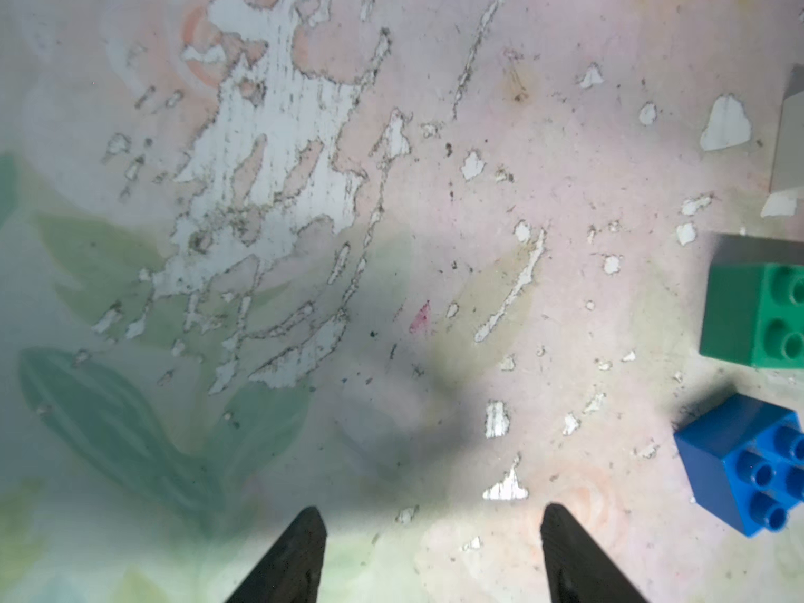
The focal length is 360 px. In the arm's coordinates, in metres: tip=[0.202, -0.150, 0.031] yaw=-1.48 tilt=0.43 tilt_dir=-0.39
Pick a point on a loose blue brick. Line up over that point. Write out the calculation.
Loose blue brick: pixel (748, 462)
Spot straight below the gripper: (419, 468)
Offset right in the image ≈ 0.104 m
Offset up in the image ≈ 0.003 m
Image right, in the arm's axes = (cos(yaw), sin(yaw)) = (cos(-1.48), sin(-1.48)) = (0.091, -0.996)
Image up, in the arm's axes = (-sin(yaw), cos(yaw)) = (0.996, 0.091)
Move = offset right × image right + offset up × image up = 0.104 × (0.091, -0.996) + 0.003 × (0.996, 0.091) = (0.012, -0.103) m
Target = tip + move = (0.202, -0.150) + (0.012, -0.103) = (0.214, -0.253) m
Distance to move = √(0.012² + (-0.103)²) = 0.104 m
Lined up before moving (within 0.02 m)? 0.104 ≥ 0.02, so no
